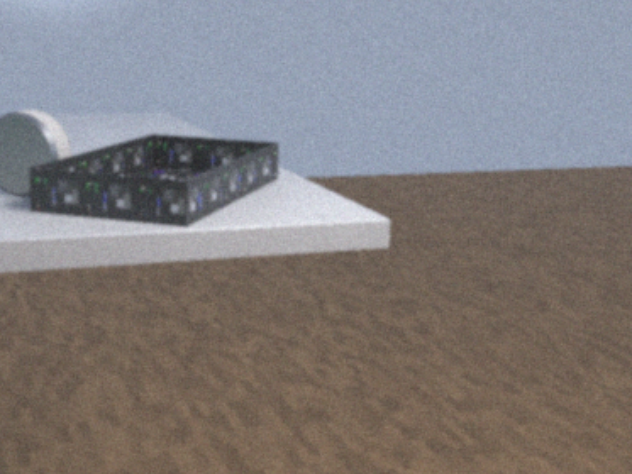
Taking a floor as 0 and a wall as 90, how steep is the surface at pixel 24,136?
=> 90°.
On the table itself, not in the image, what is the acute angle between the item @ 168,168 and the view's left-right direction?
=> 75°.
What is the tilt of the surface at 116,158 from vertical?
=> 0°.
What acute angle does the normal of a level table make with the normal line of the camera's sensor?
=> 77°.
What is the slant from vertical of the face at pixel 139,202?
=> 0°.
